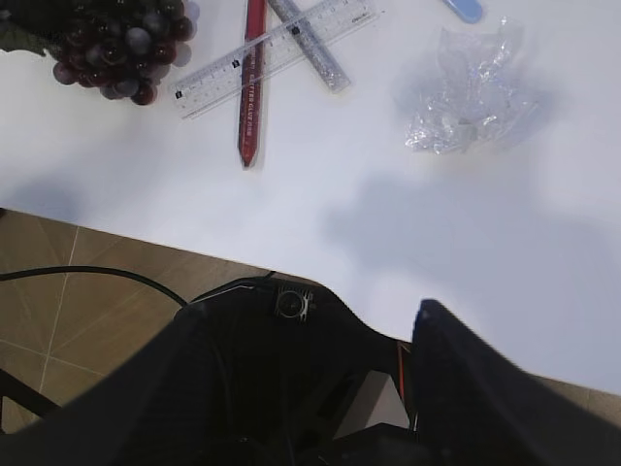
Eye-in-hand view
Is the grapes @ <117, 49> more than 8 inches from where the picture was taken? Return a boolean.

True

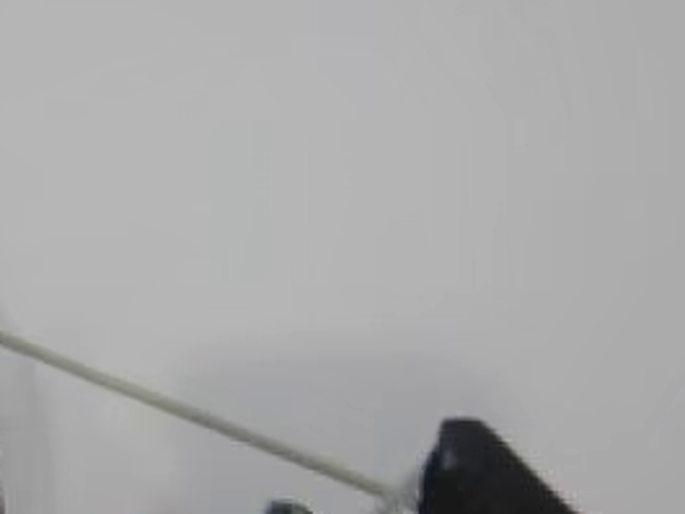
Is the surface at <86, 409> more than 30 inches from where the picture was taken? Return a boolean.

False

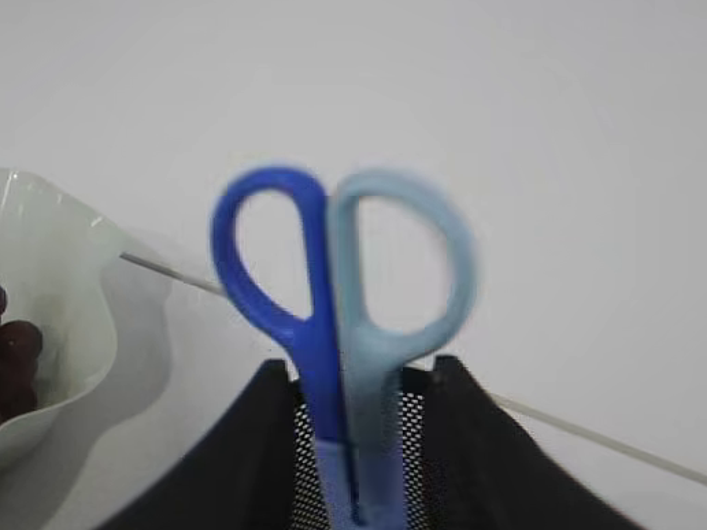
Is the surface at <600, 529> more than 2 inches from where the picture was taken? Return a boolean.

True

